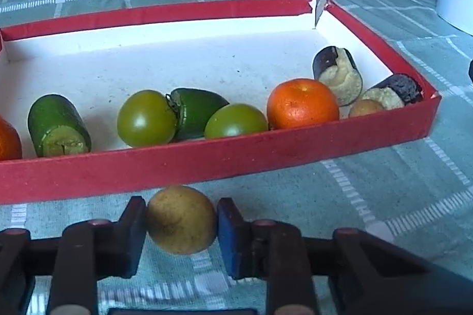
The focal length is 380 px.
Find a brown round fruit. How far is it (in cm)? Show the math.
Location: (181, 218)
Endpoints: (181, 185), (181, 254)
Span in pixels = 254 - 185 = 69 px
True span ≈ 2.7 cm
Distance = focal length × true span / span in pixels = 380 × 2.7 / 69 = 14.9 cm
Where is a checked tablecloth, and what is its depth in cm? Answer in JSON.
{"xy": [451, 188], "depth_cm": 19.2}
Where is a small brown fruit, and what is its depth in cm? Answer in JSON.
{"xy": [365, 107], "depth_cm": 22.1}
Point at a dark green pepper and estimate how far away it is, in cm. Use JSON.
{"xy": [197, 110], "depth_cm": 22.1}
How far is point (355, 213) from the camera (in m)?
0.183
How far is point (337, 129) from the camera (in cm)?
19.9
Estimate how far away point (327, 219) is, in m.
0.181
